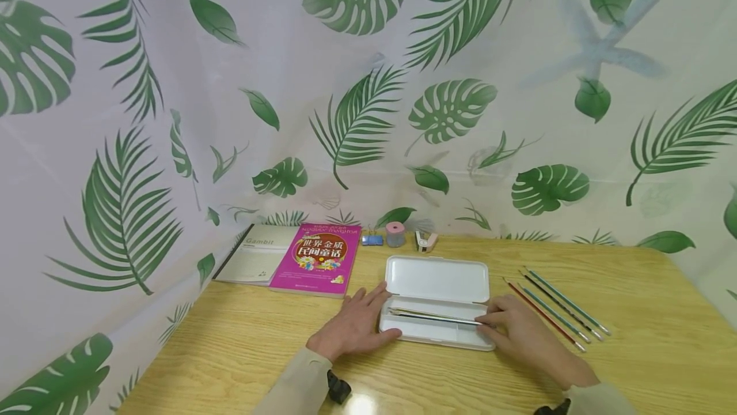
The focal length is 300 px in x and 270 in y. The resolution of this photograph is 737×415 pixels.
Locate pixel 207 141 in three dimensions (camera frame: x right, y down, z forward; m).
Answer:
(-0.289, -0.138, 0.571)

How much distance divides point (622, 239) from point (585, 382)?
448mm

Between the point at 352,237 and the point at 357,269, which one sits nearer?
the point at 357,269

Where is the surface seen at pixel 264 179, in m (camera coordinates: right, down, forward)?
(-0.209, -0.068, 0.662)

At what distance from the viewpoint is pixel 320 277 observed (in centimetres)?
64.7

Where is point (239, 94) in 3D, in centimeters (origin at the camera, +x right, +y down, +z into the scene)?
(-21.1, -22.1, 52.7)

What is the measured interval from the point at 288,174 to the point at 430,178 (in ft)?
1.05

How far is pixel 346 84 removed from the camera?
0.53m

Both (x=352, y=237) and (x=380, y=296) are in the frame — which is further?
(x=352, y=237)

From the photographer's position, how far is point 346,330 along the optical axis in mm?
475

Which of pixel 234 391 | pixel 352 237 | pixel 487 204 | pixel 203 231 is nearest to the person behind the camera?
pixel 234 391

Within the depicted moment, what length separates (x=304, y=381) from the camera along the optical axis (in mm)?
402

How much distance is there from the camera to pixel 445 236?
0.75 m

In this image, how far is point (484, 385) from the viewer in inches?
18.20

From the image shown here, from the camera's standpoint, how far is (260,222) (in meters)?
0.83

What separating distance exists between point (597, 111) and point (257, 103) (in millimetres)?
584

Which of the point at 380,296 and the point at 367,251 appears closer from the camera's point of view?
the point at 380,296

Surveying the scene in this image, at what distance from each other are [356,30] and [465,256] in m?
0.54

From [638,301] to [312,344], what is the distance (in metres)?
0.61

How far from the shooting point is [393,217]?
743 millimetres

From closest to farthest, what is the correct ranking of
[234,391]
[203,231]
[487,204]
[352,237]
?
1. [234,391]
2. [203,231]
3. [487,204]
4. [352,237]

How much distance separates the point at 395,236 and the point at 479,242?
0.670 ft

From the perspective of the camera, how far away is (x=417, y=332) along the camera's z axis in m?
0.53
